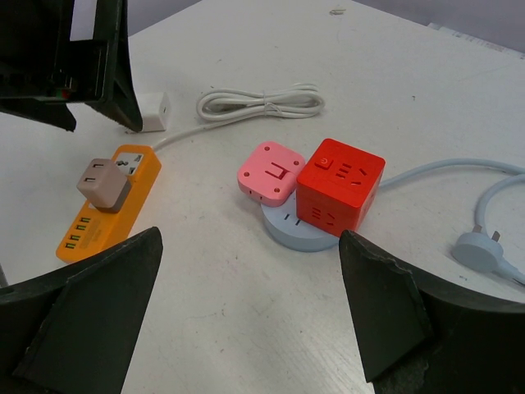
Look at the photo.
If a pointer moved straight across the picture from left to right, would it pass the red cube at (338,182) before the orange power strip? no
From the camera's view, is the claim 'the orange power strip is not left of the red cube at (338,182)' mistaken? yes
